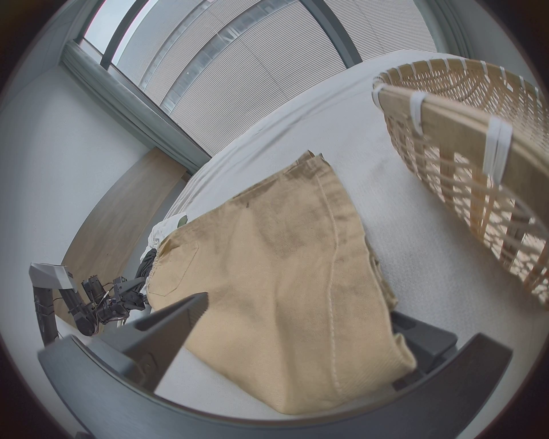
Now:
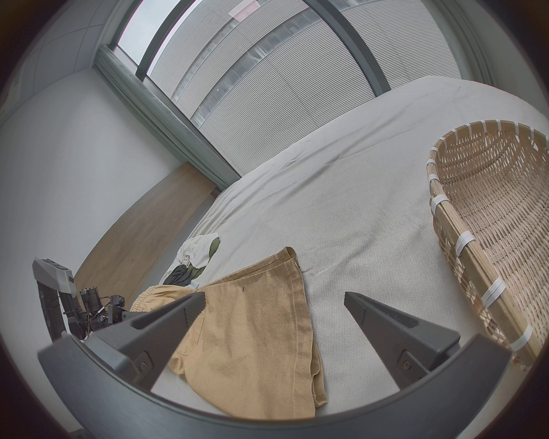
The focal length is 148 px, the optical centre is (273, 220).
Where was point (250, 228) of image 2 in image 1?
[213, 199]
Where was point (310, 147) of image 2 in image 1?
[277, 117]
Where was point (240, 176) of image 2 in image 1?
[211, 156]
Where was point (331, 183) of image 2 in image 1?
[291, 141]
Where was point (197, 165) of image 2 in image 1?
[166, 150]
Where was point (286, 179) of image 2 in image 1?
[250, 148]
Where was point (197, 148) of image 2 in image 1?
[164, 131]
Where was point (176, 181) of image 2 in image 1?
[145, 168]
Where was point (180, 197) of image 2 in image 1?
[150, 184]
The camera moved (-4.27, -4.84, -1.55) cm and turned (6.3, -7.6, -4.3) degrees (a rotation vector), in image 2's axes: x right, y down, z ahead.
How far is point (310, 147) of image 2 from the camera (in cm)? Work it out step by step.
In image 1: (277, 117)
Lens distortion: too large to triangulate
Estimated depth ≈ 62.7 cm
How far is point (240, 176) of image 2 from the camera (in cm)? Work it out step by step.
In image 1: (211, 156)
Lens distortion: too large to triangulate
Estimated depth ≈ 138.6 cm
